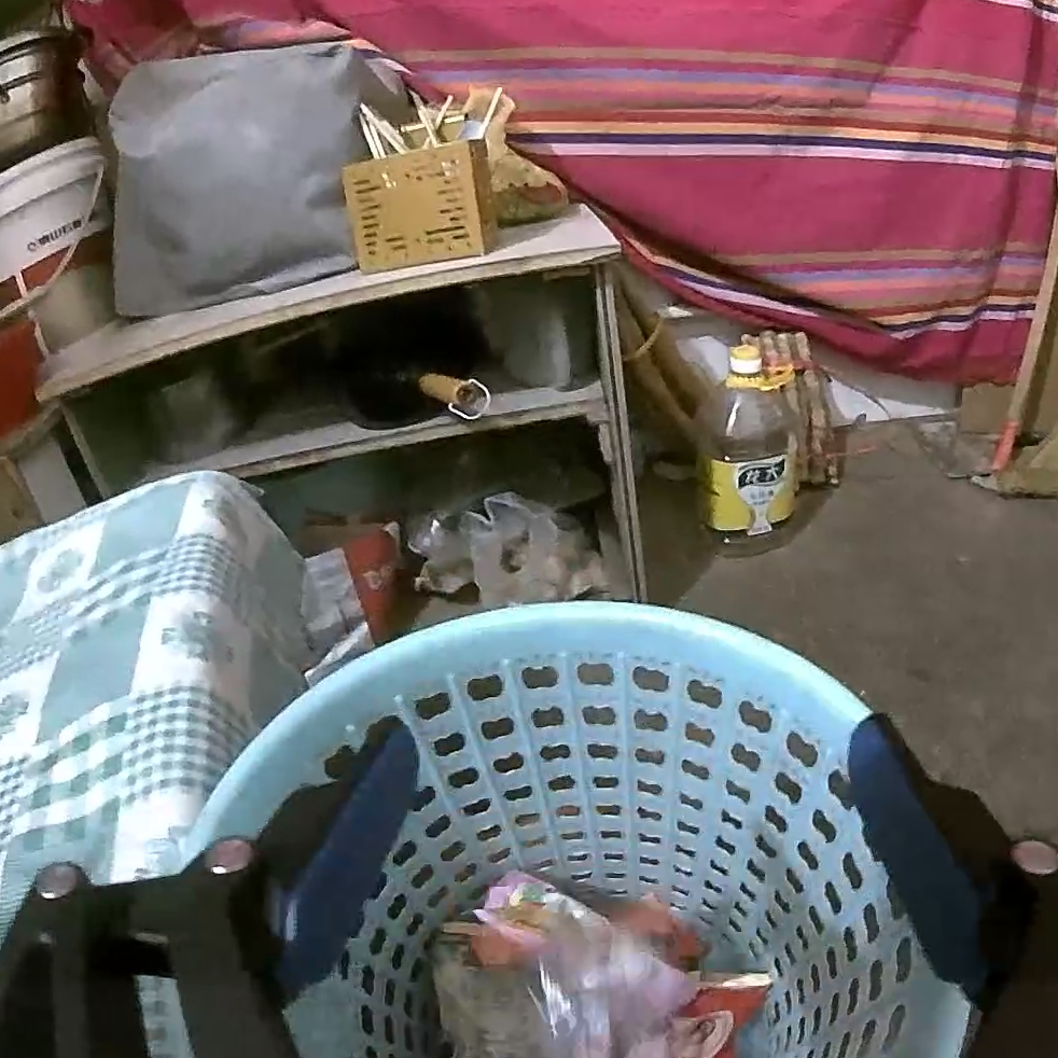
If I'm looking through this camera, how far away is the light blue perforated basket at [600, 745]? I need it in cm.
28.9 cm.
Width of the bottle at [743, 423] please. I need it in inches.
5.8 in.
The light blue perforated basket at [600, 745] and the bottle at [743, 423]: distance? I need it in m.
0.772 m.
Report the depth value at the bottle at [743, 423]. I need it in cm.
98.8 cm.
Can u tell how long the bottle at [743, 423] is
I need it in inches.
13.1 in.
